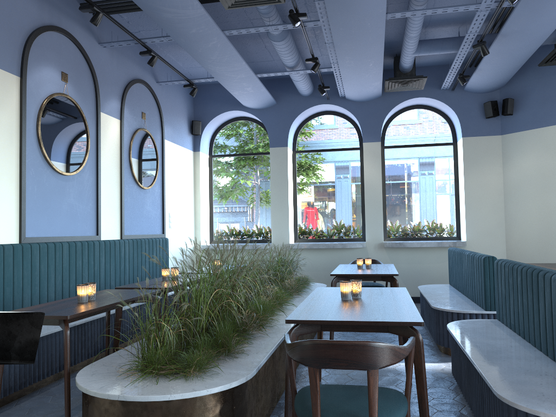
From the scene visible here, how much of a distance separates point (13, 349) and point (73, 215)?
478 cm

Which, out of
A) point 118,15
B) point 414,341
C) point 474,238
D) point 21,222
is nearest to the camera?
point 414,341

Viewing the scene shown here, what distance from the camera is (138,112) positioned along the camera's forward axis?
668 cm

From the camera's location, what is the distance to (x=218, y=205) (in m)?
9.12

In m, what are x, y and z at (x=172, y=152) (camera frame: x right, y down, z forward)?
(-1.70, -0.91, 7.80)

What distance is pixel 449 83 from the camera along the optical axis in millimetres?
7602

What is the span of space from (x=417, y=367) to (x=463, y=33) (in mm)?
5686

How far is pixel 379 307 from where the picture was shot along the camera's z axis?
2.84 metres

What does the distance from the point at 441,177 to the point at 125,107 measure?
5.31 metres

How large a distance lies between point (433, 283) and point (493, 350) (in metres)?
4.99

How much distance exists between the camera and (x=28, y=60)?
4560mm

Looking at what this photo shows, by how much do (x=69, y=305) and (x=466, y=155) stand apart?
660 centimetres

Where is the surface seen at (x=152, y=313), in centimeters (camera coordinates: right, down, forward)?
(-69, 57, 264)

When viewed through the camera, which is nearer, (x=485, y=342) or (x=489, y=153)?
(x=485, y=342)

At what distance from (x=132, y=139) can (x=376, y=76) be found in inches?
139

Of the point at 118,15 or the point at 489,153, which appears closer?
the point at 118,15

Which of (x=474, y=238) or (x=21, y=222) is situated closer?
(x=21, y=222)

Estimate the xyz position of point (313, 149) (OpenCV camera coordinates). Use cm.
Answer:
(64, -109, 881)

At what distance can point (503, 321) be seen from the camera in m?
3.79

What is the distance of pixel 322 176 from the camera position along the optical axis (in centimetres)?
876

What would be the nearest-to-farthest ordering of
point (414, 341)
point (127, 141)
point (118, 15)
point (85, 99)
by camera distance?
point (414, 341) → point (85, 99) → point (118, 15) → point (127, 141)

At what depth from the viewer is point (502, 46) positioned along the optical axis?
19.2 ft

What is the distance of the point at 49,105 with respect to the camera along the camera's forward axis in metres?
4.81
